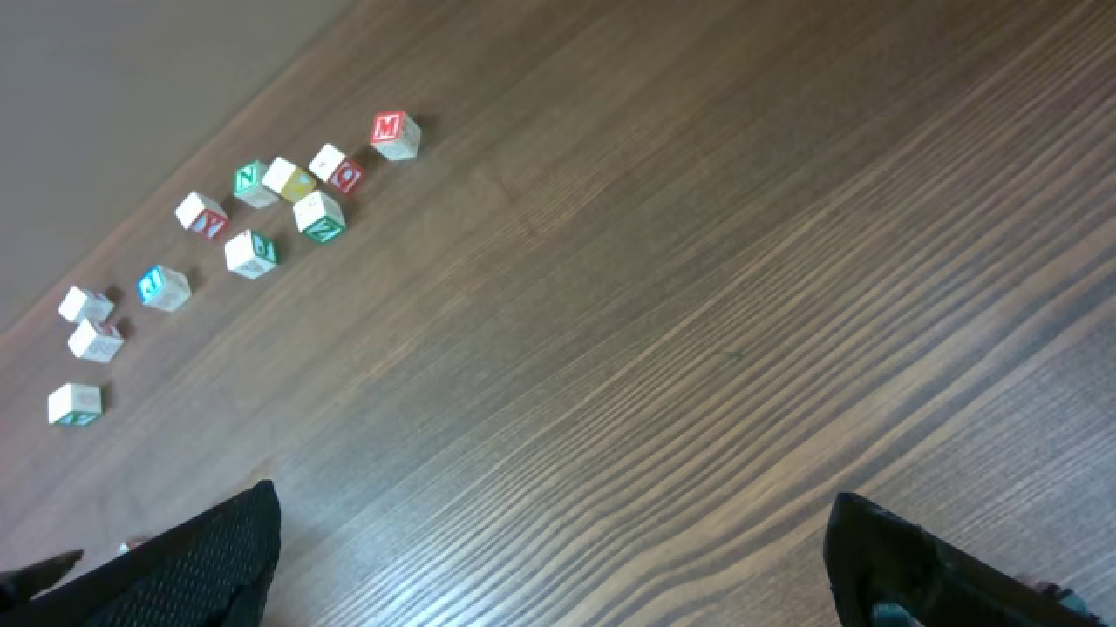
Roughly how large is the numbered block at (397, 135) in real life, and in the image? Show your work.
Real size ≈ 4.2 cm
Opposite edges: (370, 135), (419, 135)
Size in pixels = 419 - 370 = 49 px
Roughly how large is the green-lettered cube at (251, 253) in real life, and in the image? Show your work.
Real size ≈ 4.4 cm
Opposite edges: (227, 266), (272, 243)
Size in pixels = sqrt((272 - 227)^2 + (266 - 243)^2) = 51 px
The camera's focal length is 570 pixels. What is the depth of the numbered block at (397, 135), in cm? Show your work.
Depth = focal length * real size / size in pixels = 570 * 4.2 / 49 = 48.9 cm
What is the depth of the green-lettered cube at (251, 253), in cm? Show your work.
Depth = focal length * real size / size in pixels = 570 * 4.4 / 51 = 49.2 cm
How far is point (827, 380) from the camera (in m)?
0.347
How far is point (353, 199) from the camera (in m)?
0.527
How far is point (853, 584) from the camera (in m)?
0.086
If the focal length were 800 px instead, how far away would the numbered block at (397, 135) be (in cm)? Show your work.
Depth = focal length * real size / size in pixels = 800 * 4.2 / 49 = 68.6 cm
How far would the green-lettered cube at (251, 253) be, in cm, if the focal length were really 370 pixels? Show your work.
Depth = focal length * real size / size in pixels = 370 * 4.4 / 51 = 31.9 cm
